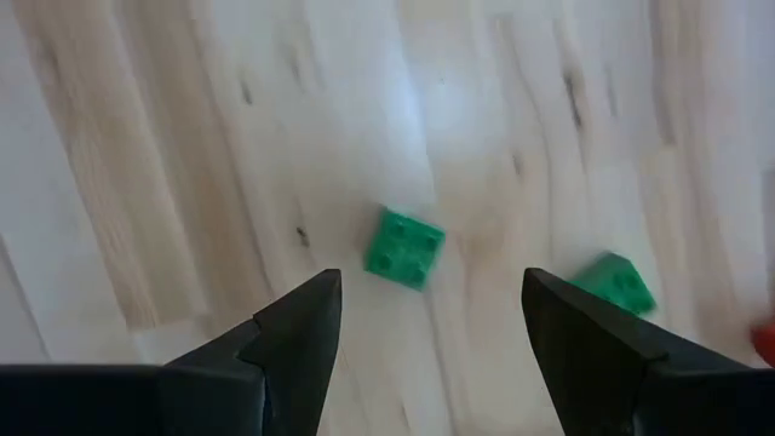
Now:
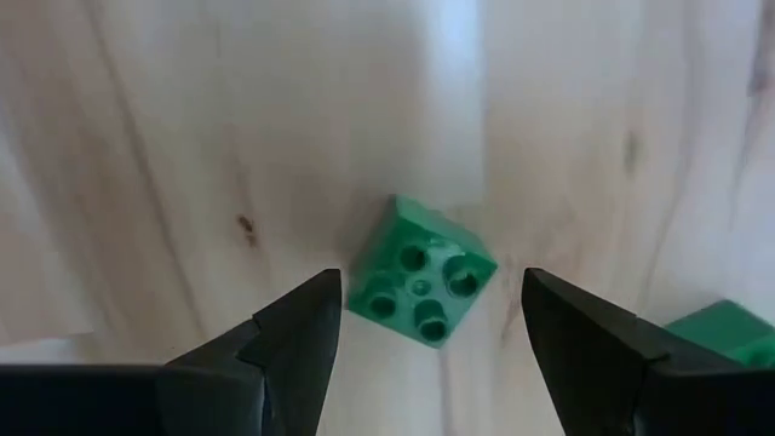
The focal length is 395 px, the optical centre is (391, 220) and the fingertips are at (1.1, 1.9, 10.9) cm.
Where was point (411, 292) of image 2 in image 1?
[398, 251]
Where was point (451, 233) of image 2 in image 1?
[419, 220]
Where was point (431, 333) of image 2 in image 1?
[415, 278]
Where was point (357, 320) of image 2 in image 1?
[368, 275]
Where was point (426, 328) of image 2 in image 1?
[412, 275]
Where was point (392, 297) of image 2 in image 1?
[389, 257]
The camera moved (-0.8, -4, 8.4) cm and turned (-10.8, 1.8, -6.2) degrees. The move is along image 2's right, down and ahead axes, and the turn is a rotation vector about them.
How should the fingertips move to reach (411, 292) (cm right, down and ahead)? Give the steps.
Match in image 1: (398, 251)
Lens distortion: small
With the camera's turn undone = (398, 251) rotated by (10.8, -1.8, 6.2) degrees = (386, 176)
Shift in y = 176 - 292 = -116 px
Pixels from centre = 176 - 220 = -44 px
Depth = (focal length * move down - pixels from centre * move ahead) / shift = (395 * (-4) - (-44) * 8.4) / (-116) = (-1580 - (-369.6)) / (-116) = -1210.4 / (-116) = 10.4 cm
Right of the camera = (x - centre x) * depth / focal length = (411 - 391) * 10.4 / 395 = 0.5 cm
Down from the camera = (y - centre y) * depth / focal length = (292 - 220) * 10.4 / 395 = 1.9 cm
Offset = (right, down, depth) - fingertips = (0.5, 1.9, 10.4) - (1.1, 1.9, 10.9) = (-0.6, 0.0, -0.5) cm
If I closed now, would that point be between the fingertips? yes
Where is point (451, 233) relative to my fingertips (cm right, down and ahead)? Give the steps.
Match in image 1: (419, 220)
Lens distortion: small
With the camera's turn undone = (419, 220) rotated by (10.8, -1.8, 6.2) degrees = (411, 147)
Shift in y = 147 - 233 = -86 px
Pixels from centre = 147 - 220 = -73 px
Depth = (focal length * move down - pixels from centre * move ahead) / shift = (395 * (-4) - (-73) * 8.4) / (-86) = (-1580 - (-613.2)) / (-86) = -966.8 / (-86) = 11.2 cm
Right of the camera = (x - centre x) * depth / focal length = (451 - 391) * 11.2 / 395 = 1.7 cm
Down from the camera = (y - centre y) * depth / focal length = (233 - 220) * 11.2 / 395 = 0.4 cm
Offset = (right, down, depth) - fingertips = (1.7, 0.4, 11.2) - (1.1, 1.9, 10.9) = (0.6, -1.5, 0.3) cm
If I closed now, would that point be between the fingertips? maybe
